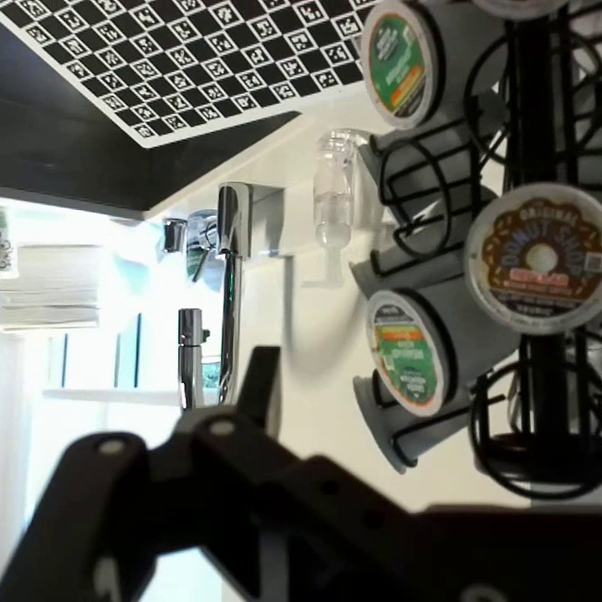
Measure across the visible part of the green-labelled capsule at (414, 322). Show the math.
True span: about 4.5 cm
Edge pixels: (385, 291), (470, 381)
Span in the image = sqrt((470 - 385)^2 + (381 - 291)^2) = 124 px
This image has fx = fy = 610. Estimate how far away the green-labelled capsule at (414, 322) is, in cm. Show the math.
Distance = focal length * true span / span in the image = 610 * 4.5 / 124 = 22.1 cm
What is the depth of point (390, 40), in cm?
25.3
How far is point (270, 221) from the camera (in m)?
0.979
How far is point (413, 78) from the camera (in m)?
0.248
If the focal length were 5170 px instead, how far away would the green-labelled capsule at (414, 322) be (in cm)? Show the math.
Distance = focal length * true span / span in the image = 5170 * 4.5 / 124 = 187.6 cm
